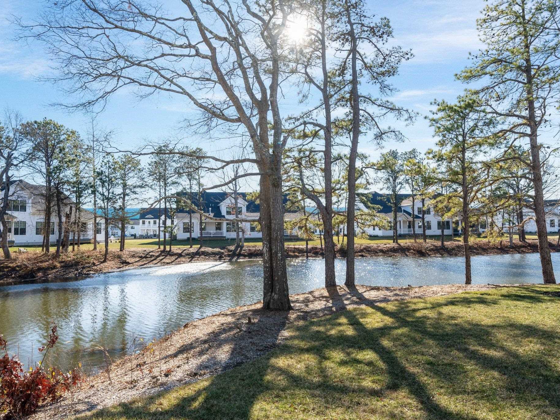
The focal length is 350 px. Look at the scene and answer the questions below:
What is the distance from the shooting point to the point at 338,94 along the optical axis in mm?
15527

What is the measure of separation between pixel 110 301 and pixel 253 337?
1165cm

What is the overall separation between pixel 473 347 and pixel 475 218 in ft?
37.0

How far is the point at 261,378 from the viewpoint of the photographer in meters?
5.17

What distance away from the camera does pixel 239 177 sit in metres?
9.76

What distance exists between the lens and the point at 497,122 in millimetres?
14019

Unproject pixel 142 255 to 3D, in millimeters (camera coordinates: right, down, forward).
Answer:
(-13125, 4363, 33379)

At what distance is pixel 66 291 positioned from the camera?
18.9 meters

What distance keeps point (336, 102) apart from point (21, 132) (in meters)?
22.0

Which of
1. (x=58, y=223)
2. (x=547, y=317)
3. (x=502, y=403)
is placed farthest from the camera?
(x=58, y=223)

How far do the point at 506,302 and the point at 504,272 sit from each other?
16817 millimetres

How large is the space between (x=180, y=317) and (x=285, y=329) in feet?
20.4

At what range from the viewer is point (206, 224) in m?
50.6

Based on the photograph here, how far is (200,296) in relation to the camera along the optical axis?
17.1 m

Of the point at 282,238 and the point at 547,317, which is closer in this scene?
the point at 547,317

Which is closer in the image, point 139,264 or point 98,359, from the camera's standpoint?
point 98,359

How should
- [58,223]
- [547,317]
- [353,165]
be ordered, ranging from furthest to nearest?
1. [58,223]
2. [353,165]
3. [547,317]

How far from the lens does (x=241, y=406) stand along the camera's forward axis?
168 inches

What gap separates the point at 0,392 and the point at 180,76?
8762 millimetres

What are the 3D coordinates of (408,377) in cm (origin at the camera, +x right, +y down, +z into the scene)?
(173, 227, 485)

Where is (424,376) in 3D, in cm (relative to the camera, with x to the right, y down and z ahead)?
(195, 225, 486)

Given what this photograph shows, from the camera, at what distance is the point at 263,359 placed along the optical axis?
6.03m

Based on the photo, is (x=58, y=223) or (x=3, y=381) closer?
(x=3, y=381)
